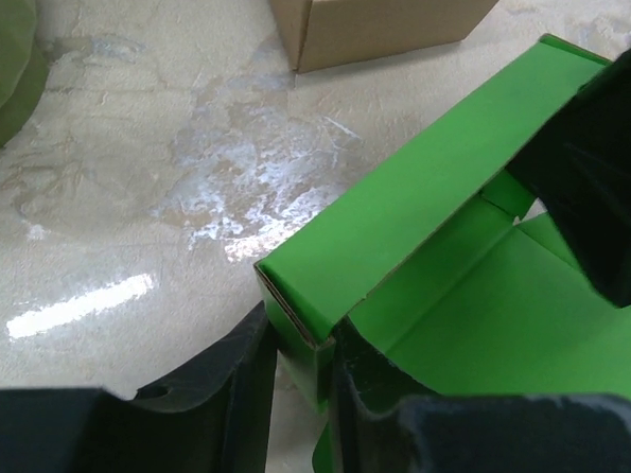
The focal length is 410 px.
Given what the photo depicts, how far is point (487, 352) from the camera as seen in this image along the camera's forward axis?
16.4 cm

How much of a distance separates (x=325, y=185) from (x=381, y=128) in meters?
0.040

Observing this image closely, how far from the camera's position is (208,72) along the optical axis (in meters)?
0.190

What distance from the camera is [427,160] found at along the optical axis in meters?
0.112

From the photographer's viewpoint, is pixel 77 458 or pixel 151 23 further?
pixel 151 23

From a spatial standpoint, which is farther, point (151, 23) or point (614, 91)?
point (151, 23)

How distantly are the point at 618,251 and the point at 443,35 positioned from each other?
0.136 m

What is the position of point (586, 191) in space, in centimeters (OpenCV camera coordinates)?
(8.2, -1.4, 12.2)

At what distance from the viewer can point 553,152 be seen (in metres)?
0.132

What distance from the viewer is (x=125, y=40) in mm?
187

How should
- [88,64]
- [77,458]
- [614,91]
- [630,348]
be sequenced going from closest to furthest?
1. [77,458]
2. [614,91]
3. [630,348]
4. [88,64]

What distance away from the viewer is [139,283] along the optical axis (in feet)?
0.567

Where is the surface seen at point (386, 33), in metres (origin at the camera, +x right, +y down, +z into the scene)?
(0.031, -0.089, 0.182)

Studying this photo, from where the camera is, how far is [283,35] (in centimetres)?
19.2

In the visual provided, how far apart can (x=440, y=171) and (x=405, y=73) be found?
11.4 cm

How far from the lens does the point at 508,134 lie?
0.114m

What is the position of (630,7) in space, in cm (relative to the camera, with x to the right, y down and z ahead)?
(17.9, -13.0, 23.1)

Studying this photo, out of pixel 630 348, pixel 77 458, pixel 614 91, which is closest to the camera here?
pixel 77 458

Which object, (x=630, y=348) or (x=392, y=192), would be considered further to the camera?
(x=630, y=348)

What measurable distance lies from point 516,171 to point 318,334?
10.3 centimetres

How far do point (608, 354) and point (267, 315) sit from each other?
0.450ft

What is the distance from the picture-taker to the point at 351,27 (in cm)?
16.8
